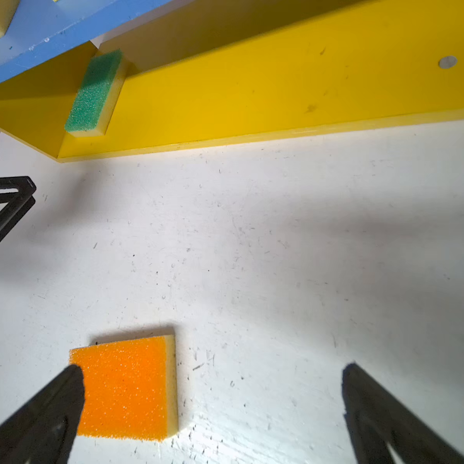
the green-topped sponge at pixel column 99, row 91 from gripper fingertips: 14.7 inches
lateral move to align with the yellow underside at pixel column 344, row 70: 4.3 inches right
the orange-topped sponge at pixel column 130, row 408 distance from fingertips: 6.4 inches
fingertips to the yellow underside at pixel column 344, row 70 along approach axis: 7.2 inches
